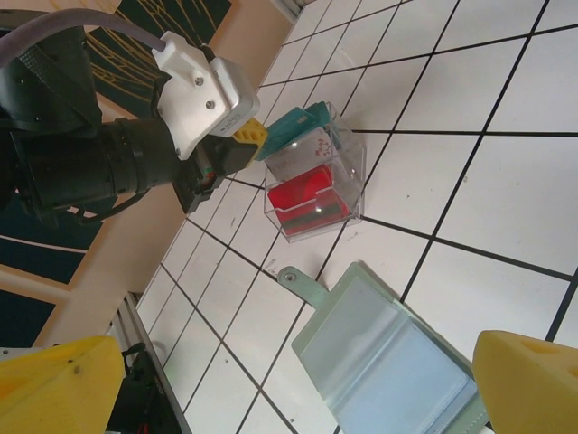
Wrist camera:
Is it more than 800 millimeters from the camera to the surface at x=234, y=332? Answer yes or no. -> no
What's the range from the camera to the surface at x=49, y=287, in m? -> 0.667 meters
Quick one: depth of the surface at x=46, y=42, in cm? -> 20.1 centimeters
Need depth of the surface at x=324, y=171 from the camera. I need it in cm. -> 35.6 centimeters
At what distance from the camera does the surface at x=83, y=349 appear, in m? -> 0.081 meters
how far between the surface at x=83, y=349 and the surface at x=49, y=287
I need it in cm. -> 71.9 centimeters
